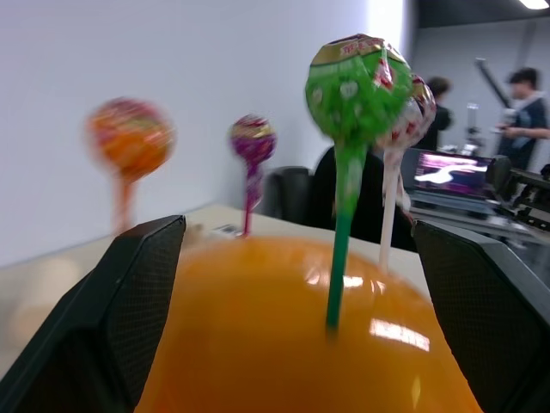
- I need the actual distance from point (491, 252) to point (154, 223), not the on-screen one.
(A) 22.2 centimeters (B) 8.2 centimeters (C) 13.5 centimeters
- B
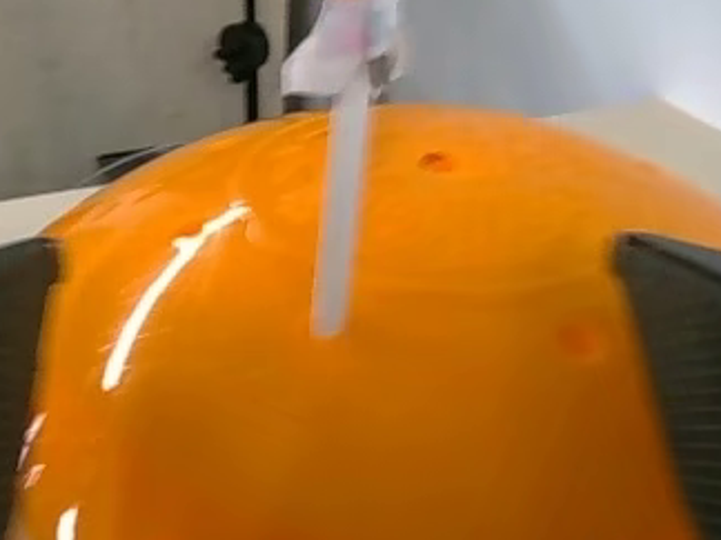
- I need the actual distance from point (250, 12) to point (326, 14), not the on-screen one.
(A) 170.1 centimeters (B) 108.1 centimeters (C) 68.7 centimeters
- B
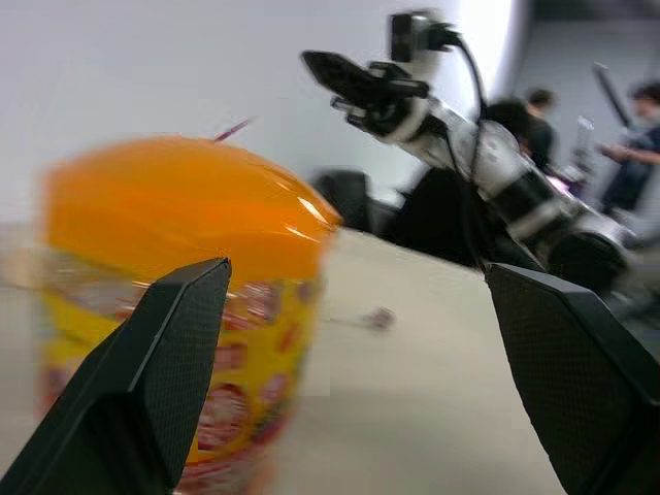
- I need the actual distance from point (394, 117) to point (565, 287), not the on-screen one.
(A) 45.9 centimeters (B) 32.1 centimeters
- B
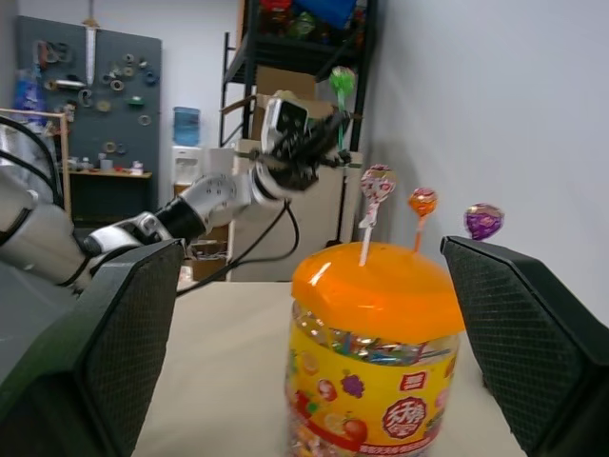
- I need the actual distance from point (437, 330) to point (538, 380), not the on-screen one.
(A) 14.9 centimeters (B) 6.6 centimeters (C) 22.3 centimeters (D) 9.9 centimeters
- C
